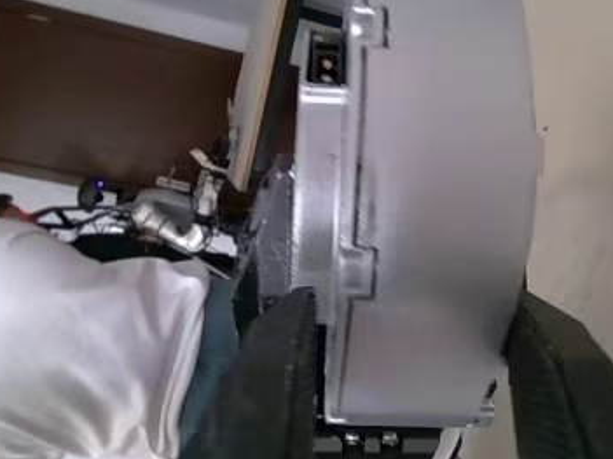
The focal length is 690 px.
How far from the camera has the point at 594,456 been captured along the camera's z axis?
67mm

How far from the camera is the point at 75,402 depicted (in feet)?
3.657

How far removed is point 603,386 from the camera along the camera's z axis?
7.5cm

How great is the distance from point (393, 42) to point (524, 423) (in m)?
0.051

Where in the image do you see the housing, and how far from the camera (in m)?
[435, 175], 0.085 m

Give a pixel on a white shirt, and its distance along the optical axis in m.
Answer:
(9, 348), 1.078 m

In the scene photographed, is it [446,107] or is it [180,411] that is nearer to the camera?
[446,107]

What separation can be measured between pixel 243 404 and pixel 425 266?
0.029 meters

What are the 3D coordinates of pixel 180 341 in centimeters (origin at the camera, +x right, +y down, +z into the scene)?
(-20.6, 18.4, 114.7)

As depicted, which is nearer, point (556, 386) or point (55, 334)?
point (556, 386)

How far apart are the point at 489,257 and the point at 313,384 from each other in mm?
28

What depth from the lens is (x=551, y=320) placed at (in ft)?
0.272

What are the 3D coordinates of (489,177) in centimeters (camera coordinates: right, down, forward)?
(2.3, -0.7, 8.4)

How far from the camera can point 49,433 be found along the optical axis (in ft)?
3.710

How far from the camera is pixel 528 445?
8.1cm

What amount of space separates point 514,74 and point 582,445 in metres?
0.046

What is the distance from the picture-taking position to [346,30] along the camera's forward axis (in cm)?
9.1

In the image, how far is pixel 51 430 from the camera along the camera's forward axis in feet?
3.703
